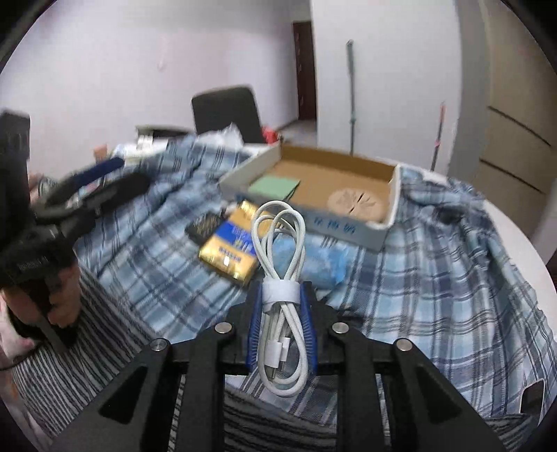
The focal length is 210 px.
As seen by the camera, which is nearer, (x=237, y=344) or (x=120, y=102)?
(x=237, y=344)

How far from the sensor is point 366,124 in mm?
1173

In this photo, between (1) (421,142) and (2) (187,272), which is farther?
(1) (421,142)

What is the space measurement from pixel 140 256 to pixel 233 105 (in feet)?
3.338

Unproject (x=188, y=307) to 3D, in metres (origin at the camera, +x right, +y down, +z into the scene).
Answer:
(-0.088, 0.074, 0.190)

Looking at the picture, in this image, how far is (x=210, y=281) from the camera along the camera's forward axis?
0.212 meters

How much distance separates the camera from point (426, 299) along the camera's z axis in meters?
0.173

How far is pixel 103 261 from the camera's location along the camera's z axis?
0.788ft

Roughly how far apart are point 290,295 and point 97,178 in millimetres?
207

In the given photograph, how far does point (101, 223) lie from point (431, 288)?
0.512 meters

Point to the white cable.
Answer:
(281, 292)

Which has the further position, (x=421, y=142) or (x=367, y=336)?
(x=421, y=142)

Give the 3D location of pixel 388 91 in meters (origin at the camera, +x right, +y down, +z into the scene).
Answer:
(0.678, -0.860, 0.963)

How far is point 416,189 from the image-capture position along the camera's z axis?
300 mm

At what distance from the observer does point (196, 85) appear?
1658mm

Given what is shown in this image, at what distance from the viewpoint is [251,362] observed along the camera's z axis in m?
0.068

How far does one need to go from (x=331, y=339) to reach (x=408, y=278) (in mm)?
167

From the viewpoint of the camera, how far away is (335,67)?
1.021m
